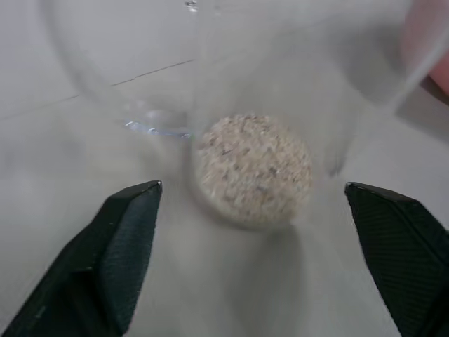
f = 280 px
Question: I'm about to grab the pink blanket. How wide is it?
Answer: I can't answer that: there isn't a pink blanket in the photo.

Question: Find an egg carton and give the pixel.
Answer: The camera can't see the egg carton from here.

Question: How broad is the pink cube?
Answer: I'd need a view that shows the pink cube, and this one doesn't.

